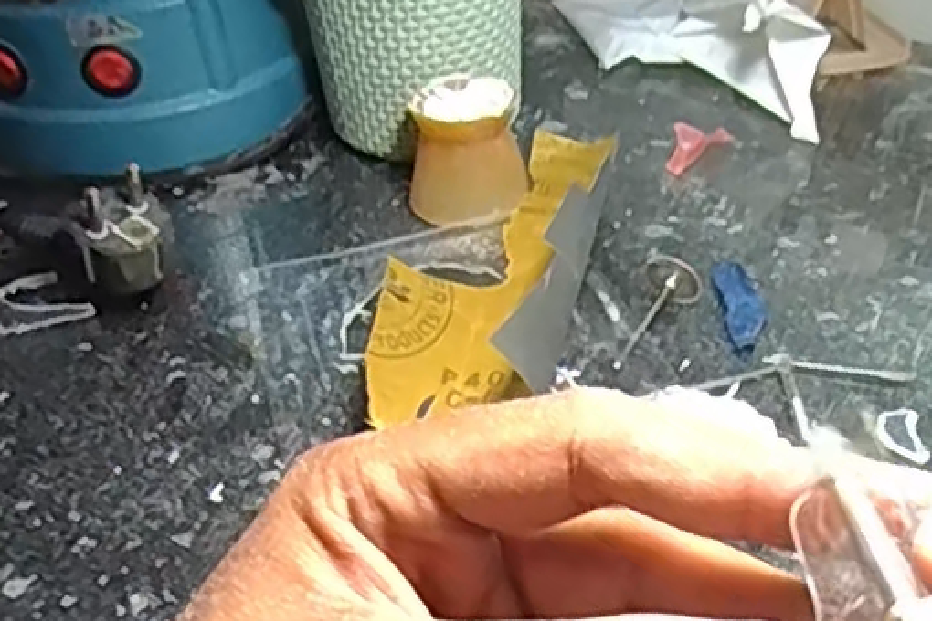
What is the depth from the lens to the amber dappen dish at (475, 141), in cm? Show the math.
Opposite edges: (463, 74), (463, 222)
Physical size across the view: about 6.1 cm
Size in the image = 222 - 74 = 148 px
Focal length: about 1060 px
Distance from the camera = focal length * physical size / size in the image = 1060 * 6.1 / 148 = 43.7 cm
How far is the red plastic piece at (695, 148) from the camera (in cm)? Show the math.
Opposite edges: (674, 140), (733, 140)
Physical size across the view: about 2.6 cm
Size in the image = 733 - 674 = 59 px
Distance from the camera = focal length * physical size / size in the image = 1060 * 2.6 / 59 = 46.7 cm
